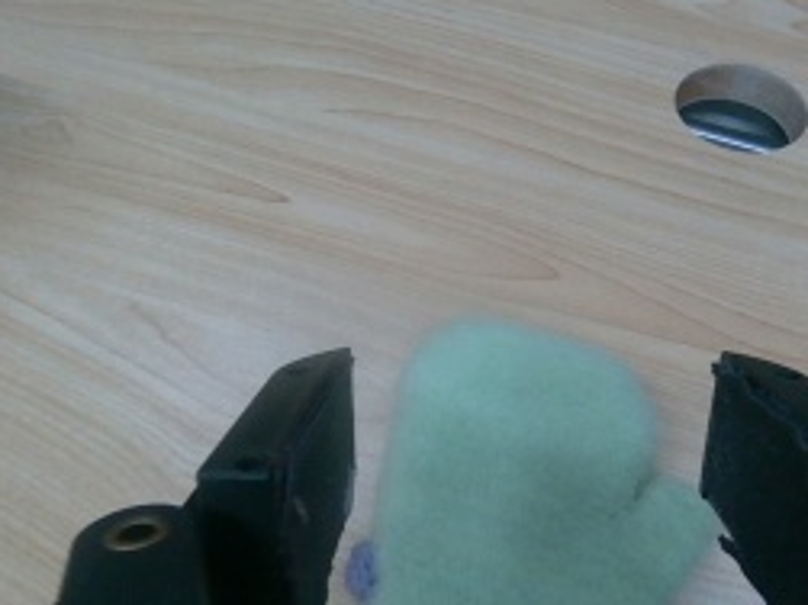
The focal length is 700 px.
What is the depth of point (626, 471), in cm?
17.0
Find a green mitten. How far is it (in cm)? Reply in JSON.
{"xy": [542, 542], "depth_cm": 16.4}
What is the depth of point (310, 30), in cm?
29.3
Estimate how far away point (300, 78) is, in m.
0.277
